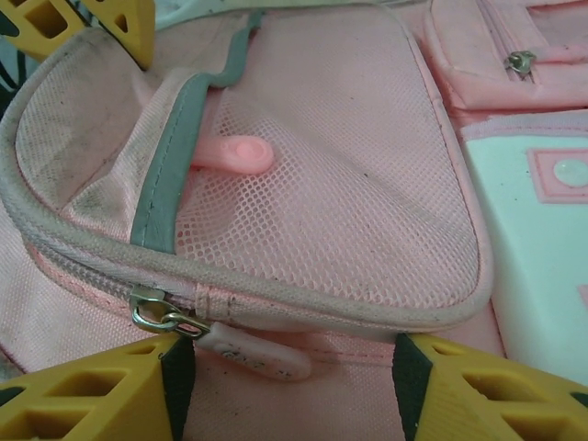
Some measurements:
Prompt: pointing line of jaws within 3.8 cm of the grey strip near <153, 222>
Reply YES or NO.
Response: NO.

